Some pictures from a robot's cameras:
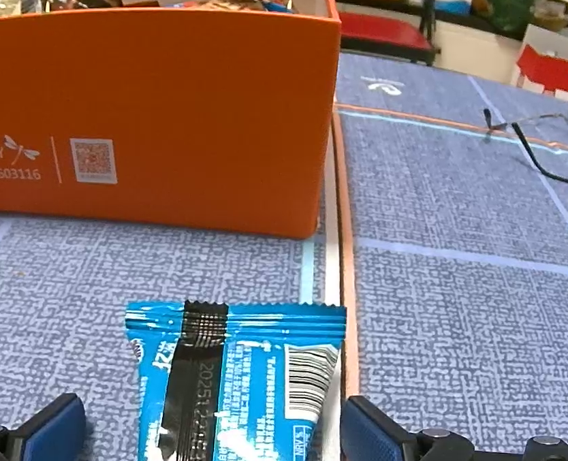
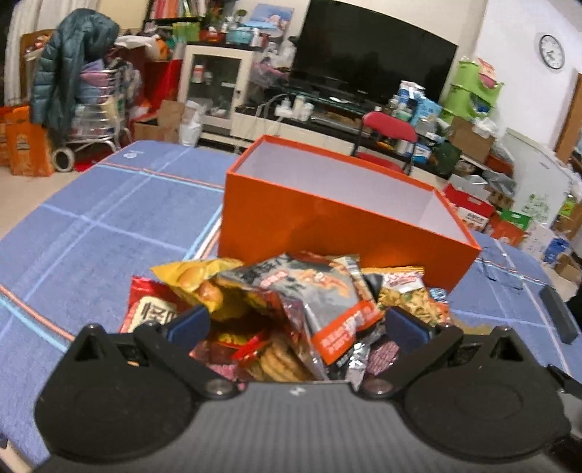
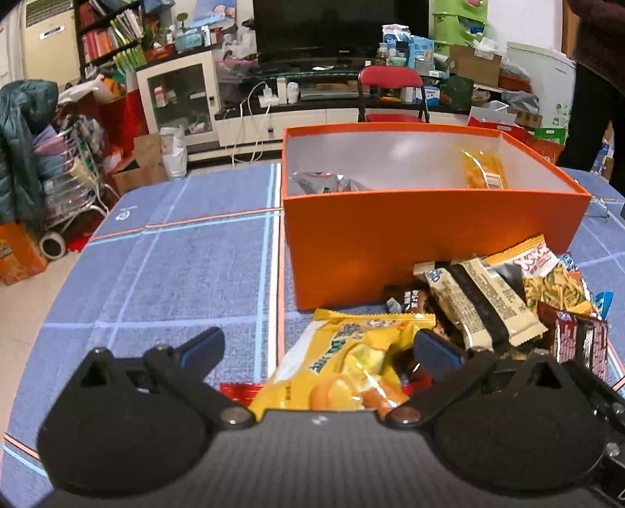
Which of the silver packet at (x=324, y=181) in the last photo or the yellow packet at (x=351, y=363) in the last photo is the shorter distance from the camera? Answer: The yellow packet is closer.
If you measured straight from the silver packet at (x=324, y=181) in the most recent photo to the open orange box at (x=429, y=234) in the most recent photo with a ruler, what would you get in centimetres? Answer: About 10.8 cm apart.
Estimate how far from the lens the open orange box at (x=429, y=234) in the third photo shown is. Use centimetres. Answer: Somewhere near 19.1 cm.
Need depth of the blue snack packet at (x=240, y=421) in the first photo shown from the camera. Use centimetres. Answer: It's roughly 12.7 cm from the lens.
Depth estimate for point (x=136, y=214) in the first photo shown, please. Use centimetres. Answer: Roughly 22.7 cm from the viewpoint.
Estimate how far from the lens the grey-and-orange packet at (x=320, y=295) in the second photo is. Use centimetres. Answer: The camera is 15.4 cm from the grey-and-orange packet at (x=320, y=295) in the second photo.
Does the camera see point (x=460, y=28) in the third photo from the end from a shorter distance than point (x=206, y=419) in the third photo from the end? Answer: No
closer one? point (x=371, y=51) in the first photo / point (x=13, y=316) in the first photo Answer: It's point (x=13, y=316) in the first photo.
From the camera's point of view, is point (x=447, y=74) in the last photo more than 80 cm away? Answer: Yes
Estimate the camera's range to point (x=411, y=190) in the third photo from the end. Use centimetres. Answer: The camera is 28.3 cm from point (x=411, y=190) in the third photo from the end.
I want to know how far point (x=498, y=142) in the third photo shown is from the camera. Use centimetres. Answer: Depth: 31.1 cm.
